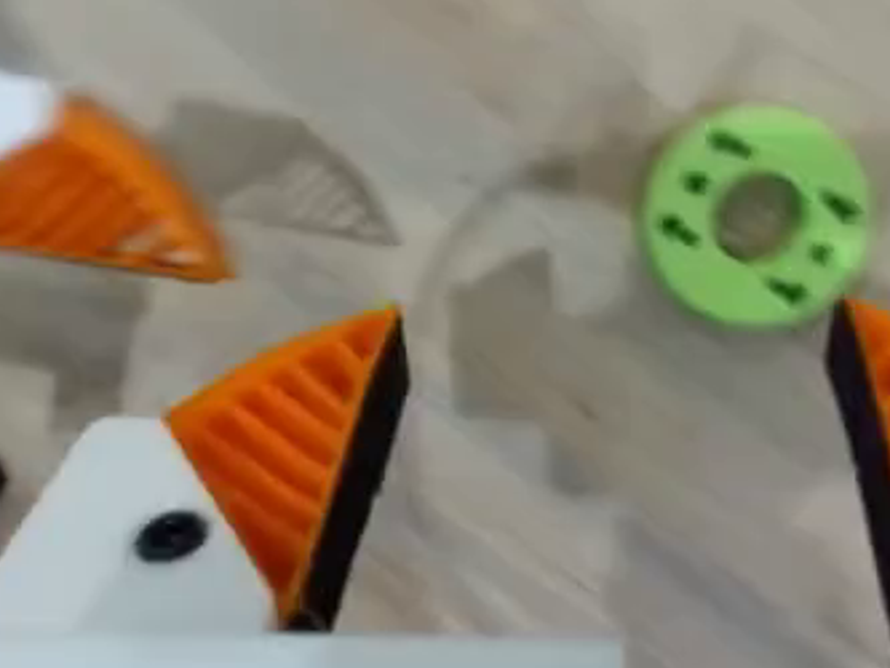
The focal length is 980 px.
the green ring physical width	9.1 centimetres
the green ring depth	38.7 centimetres
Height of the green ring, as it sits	2.1 centimetres
